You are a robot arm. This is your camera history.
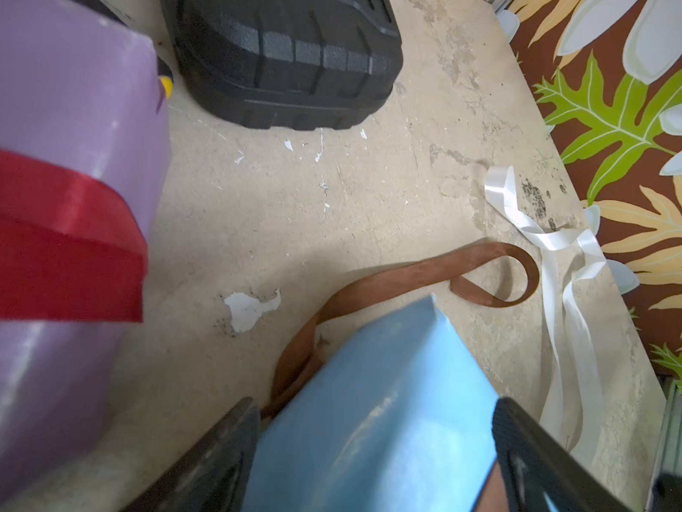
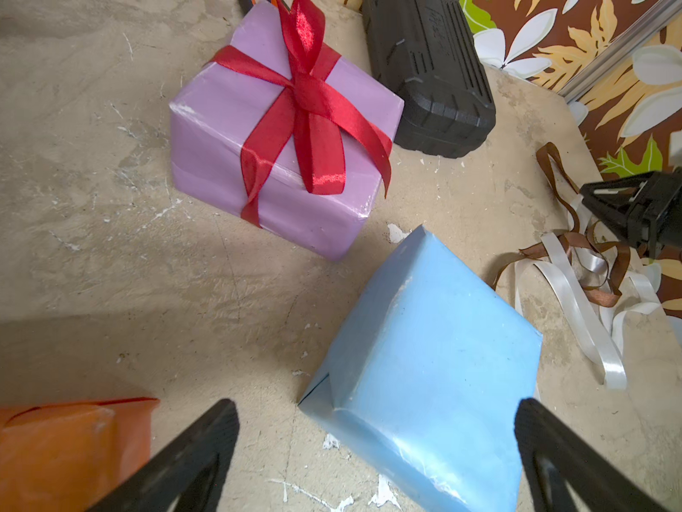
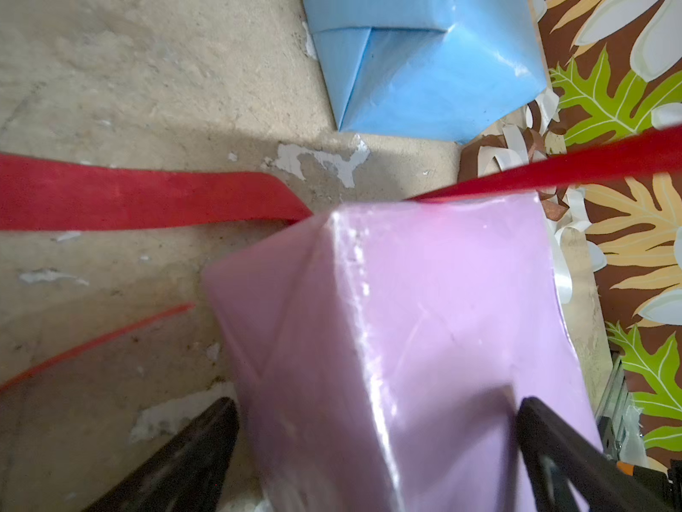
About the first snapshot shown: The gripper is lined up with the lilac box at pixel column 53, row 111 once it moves 8.7 cm left and 8.5 cm up.
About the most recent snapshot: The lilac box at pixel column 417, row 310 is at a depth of 7.0 cm.
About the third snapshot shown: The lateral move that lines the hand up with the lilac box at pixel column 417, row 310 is 0.9 cm right.
